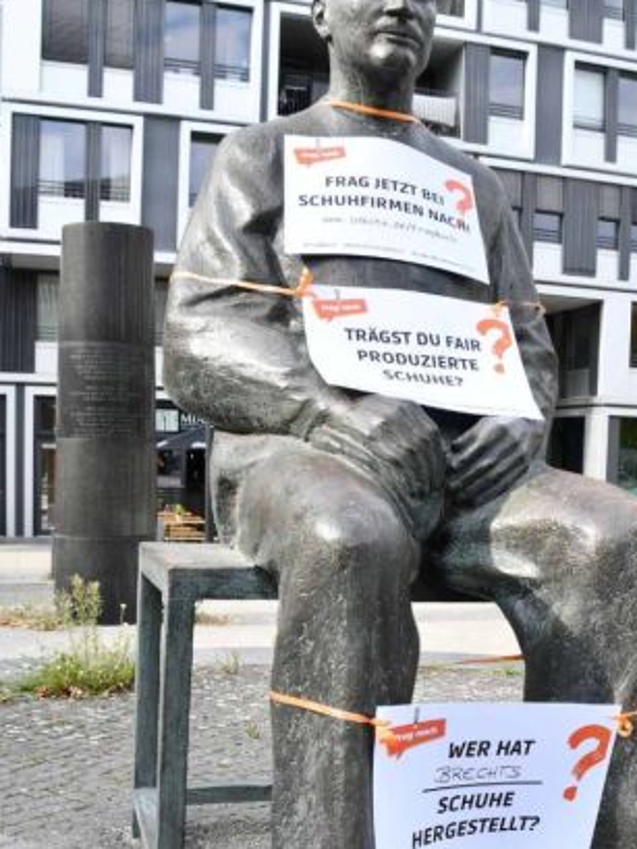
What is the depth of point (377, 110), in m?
2.84
